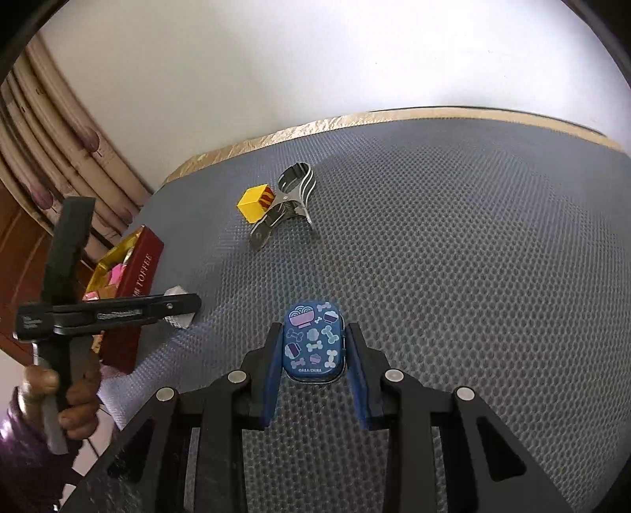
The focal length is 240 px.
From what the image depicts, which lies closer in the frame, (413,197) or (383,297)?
(383,297)

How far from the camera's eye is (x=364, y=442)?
12.6 cm

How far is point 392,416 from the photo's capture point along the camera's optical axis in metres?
0.07

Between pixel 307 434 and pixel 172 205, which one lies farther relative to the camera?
pixel 172 205

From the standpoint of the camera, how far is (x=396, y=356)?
0.15 meters

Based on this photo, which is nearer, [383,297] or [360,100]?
[383,297]

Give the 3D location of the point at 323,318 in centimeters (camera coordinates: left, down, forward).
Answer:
(-0.5, 2.4, 11.9)

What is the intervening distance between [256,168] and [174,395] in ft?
1.29

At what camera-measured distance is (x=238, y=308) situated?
0.739ft

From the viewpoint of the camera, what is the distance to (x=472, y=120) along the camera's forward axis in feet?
0.89

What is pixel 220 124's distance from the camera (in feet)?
1.62

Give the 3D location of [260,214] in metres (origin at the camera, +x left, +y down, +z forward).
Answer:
(0.060, -0.063, 0.264)

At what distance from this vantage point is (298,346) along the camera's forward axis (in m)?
0.11

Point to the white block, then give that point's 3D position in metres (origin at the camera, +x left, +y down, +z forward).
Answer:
(180,321), at (0.141, 0.053, 0.224)

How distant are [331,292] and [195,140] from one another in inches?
24.88

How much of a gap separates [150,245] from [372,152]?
0.36 metres

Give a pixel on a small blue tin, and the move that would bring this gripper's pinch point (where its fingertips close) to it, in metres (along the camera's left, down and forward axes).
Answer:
(314, 343), offset (0.001, -0.002, -0.018)

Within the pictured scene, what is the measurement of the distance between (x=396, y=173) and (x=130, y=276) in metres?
0.37

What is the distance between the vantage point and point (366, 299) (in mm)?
184
